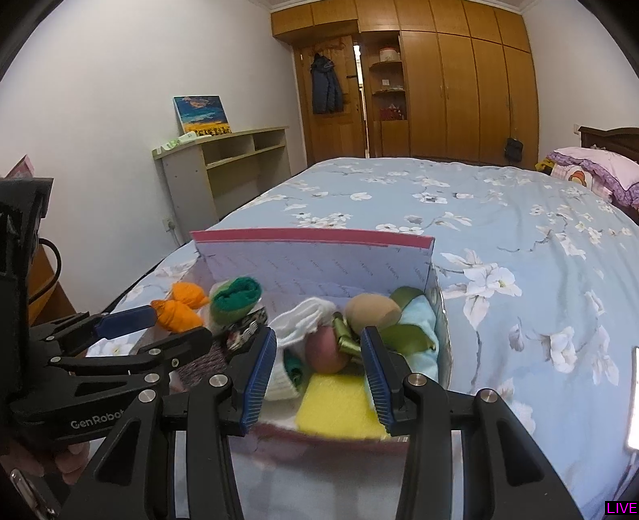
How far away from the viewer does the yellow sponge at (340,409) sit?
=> 15.5 centimeters
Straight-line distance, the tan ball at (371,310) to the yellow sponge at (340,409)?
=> 8.1 centimeters
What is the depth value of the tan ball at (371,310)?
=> 19.2 centimeters
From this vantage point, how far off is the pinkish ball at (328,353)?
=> 18.3 centimeters
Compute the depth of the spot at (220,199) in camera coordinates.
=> 182.6 centimeters
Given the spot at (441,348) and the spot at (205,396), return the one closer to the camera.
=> the spot at (205,396)
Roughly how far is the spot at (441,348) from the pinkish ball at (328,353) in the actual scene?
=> 8.8 centimeters
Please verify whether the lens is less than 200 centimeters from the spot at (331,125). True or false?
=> false
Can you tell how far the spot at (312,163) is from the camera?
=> 343.3 centimeters
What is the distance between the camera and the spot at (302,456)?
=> 14.8 centimeters
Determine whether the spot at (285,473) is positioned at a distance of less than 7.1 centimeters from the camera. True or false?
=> false
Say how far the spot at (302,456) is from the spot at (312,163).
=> 363.5 centimeters
